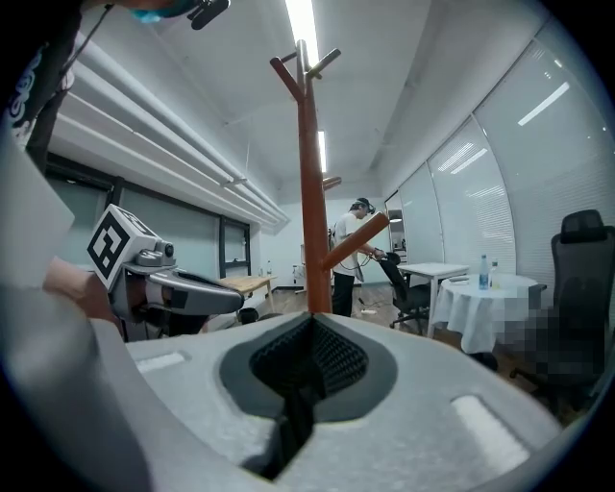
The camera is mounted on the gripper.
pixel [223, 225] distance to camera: 2.357 metres
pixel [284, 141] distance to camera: 2.643 metres
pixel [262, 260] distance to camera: 3.319 metres
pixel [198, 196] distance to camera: 1.567 metres
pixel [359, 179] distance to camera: 4.060 metres
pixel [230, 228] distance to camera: 2.670 metres
